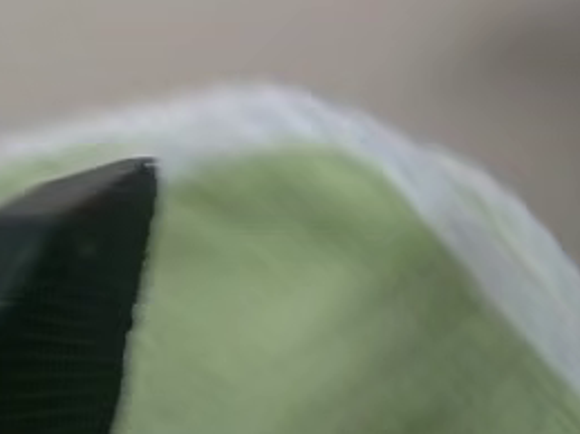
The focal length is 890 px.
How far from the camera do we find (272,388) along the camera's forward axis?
0.569 feet

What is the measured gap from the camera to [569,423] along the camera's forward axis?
16.8 centimetres

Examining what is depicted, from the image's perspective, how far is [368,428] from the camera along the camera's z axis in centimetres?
16.8

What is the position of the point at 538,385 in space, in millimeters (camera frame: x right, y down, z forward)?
(48, 33, 173)

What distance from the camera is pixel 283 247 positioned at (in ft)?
0.64

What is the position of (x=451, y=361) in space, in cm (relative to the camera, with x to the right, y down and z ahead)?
(3.2, 2.8, 17.7)

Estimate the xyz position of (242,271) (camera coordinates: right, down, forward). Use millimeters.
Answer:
(-10, 11, 190)

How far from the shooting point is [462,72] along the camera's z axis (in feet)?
0.80

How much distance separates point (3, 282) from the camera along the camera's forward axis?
7.1 centimetres

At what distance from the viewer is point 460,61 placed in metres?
0.25

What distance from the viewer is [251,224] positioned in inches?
7.76

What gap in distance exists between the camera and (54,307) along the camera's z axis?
76 mm
